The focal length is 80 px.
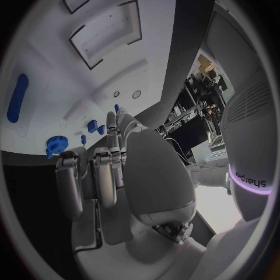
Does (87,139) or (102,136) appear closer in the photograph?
(87,139)

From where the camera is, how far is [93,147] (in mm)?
320

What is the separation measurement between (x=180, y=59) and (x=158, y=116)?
0.29m

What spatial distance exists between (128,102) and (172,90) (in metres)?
0.17

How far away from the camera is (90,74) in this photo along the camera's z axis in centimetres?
8.5

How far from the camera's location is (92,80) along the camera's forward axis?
0.10m

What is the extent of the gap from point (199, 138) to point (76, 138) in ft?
4.88

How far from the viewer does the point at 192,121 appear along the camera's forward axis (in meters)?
1.10

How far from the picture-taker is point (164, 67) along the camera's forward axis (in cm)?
14.1

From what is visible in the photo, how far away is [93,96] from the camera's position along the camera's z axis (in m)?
0.12

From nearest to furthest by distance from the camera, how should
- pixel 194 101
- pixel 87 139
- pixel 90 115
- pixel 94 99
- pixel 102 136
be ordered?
1. pixel 94 99
2. pixel 90 115
3. pixel 87 139
4. pixel 102 136
5. pixel 194 101

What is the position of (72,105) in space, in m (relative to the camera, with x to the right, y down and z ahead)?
(-0.114, -0.048, 0.103)

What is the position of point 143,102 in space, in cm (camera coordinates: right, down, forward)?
(1.5, -8.9, 22.2)

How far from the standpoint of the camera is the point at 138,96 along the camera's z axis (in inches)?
7.21

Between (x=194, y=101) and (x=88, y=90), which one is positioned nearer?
(x=88, y=90)

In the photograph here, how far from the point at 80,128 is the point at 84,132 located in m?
0.02

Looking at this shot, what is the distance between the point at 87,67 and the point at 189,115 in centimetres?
152.1

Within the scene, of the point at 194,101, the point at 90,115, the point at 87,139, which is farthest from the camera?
the point at 194,101

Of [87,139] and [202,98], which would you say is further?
[202,98]

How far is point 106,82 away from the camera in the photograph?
109 millimetres

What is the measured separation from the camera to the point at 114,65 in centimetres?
9.2

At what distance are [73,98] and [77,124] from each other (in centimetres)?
6.6

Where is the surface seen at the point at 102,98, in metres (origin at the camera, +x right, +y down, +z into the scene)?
(-0.067, -0.063, 0.132)
